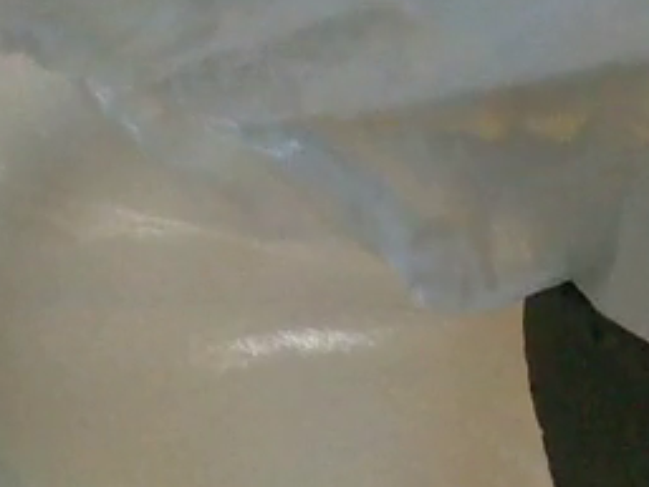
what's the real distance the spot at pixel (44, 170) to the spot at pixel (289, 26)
4.4 centimeters

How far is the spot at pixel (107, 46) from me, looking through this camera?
It's 16.5 centimeters away.

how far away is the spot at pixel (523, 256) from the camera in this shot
I'd estimate 17.8 centimeters.

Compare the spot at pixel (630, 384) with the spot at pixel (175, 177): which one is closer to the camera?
That would be the spot at pixel (630, 384).

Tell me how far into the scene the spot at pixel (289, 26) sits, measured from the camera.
I'd estimate 17.1 centimeters.

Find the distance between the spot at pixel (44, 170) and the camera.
Looks like 16.3 centimeters.

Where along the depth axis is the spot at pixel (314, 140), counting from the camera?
Roughly 17.2 centimeters from the viewpoint.

